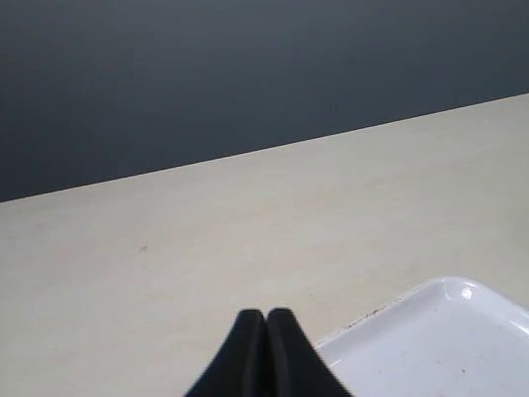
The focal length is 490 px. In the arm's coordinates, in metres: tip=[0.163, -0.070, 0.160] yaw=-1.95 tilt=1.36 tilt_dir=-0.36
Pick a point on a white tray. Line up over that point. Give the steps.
White tray: pixel (459, 377)
Spot straight below the gripper: below the image
Error right in the image ≈ 0.116 m
Error up in the image ≈ 0.137 m
Image right, in the arm's axes = (cos(yaw), sin(yaw)) = (cos(-1.95), sin(-1.95)) = (-0.370, -0.929)
Image up, in the arm's axes = (-sin(yaw), cos(yaw)) = (0.929, -0.370)
Move = error right × image right + error up × image up = 0.116 × (-0.370, -0.929) + 0.137 × (0.929, -0.370) = (0.084, -0.158) m
Goal = tip + move = (0.163, -0.070) + (0.084, -0.158) = (0.247, -0.228) m
Length of the move = √(0.084² + (-0.158)²) = 0.179 m
Lined up before the move (within 0.02 m)? 0.179 ≥ 0.02, so no
